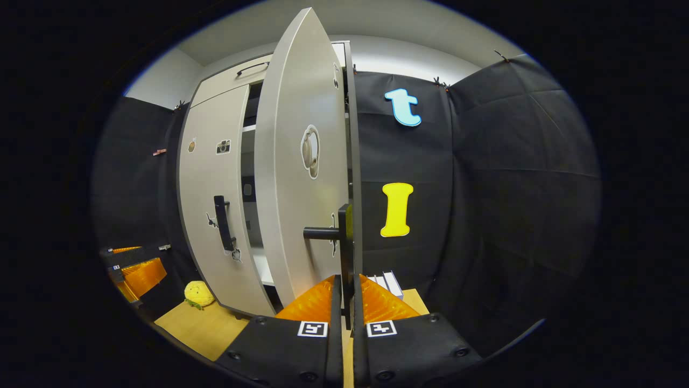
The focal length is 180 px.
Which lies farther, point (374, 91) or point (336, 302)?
point (374, 91)

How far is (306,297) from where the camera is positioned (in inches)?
3.80

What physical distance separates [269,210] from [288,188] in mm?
25

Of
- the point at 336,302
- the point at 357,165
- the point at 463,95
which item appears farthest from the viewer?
the point at 463,95

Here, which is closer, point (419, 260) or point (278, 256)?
point (278, 256)

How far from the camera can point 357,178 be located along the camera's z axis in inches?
12.53

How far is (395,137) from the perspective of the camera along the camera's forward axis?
818 mm

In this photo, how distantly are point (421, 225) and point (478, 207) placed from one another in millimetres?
335

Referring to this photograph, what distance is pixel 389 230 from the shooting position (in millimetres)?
849

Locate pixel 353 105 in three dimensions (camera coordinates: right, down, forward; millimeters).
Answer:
(17, -216, 307)

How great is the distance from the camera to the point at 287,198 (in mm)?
121

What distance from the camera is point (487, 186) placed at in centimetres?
61.7

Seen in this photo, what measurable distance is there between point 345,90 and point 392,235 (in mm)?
766

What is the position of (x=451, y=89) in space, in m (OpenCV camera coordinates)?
(0.722, -0.845, 0.782)

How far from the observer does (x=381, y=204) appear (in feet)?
2.74

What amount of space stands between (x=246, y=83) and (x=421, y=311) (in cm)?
104.3

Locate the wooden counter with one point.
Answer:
[199, 326]

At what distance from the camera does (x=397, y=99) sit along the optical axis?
0.80m
